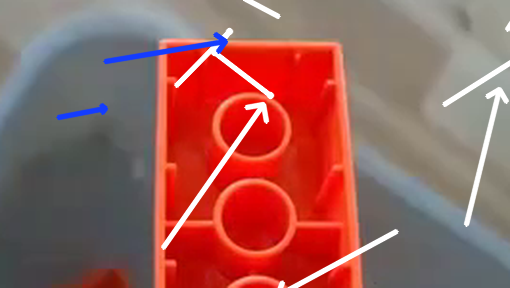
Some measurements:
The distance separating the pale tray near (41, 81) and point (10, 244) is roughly 7.8 centimetres.
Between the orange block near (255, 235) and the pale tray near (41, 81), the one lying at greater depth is the pale tray.
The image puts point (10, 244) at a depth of 19.4 centimetres.
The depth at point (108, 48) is 14.3 centimetres.
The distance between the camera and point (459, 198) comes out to 27.4 centimetres.
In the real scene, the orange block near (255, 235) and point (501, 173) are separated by 21.2 centimetres, point to point.
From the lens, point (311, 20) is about 25.9 centimetres away.
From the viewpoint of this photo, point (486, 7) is 29.9 centimetres away.
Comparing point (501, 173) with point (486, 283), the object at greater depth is point (501, 173).
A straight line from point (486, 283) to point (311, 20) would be 12.2 centimetres long.
